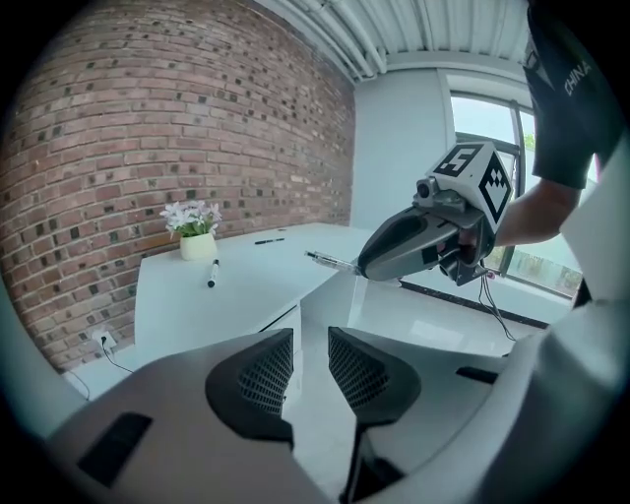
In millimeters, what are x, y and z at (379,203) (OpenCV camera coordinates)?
(784, -609, 1690)

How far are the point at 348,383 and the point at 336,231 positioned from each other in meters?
0.955

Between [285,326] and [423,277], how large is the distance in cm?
182.1

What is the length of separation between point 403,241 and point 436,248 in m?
0.034

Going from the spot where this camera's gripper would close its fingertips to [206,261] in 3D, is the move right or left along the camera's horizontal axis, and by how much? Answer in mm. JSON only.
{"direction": "left", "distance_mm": 366}

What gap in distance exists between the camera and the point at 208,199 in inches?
24.44

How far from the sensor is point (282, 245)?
63.2 centimetres

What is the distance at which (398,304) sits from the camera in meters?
1.421

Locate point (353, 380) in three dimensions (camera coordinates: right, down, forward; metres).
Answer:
(0.024, 0.079, 0.074)

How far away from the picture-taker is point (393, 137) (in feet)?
4.488

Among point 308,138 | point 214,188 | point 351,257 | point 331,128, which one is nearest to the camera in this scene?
point 351,257

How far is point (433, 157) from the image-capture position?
1.200 meters

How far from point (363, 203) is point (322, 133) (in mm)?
972

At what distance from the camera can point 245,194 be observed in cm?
77.7

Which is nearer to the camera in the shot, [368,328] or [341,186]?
[368,328]

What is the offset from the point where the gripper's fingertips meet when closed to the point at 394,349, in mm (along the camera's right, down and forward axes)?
(34, -2, -44)

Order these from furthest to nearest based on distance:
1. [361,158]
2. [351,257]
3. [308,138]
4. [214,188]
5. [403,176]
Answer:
[361,158]
[403,176]
[308,138]
[214,188]
[351,257]

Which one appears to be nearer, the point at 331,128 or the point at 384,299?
the point at 331,128

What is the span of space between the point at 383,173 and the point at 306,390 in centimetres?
210.7

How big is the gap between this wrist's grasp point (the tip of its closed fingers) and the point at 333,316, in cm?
101.1

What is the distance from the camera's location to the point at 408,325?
112.7 cm

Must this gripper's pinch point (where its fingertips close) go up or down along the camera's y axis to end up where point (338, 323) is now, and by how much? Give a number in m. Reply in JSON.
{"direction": "down", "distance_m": 0.455}

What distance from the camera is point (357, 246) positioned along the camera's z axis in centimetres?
67.6

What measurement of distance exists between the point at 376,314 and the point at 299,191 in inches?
50.22

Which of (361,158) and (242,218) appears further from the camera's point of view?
(361,158)

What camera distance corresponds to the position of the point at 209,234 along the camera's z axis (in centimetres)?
47.5

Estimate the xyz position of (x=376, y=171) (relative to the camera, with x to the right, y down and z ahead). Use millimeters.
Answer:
(742, -985, 1602)
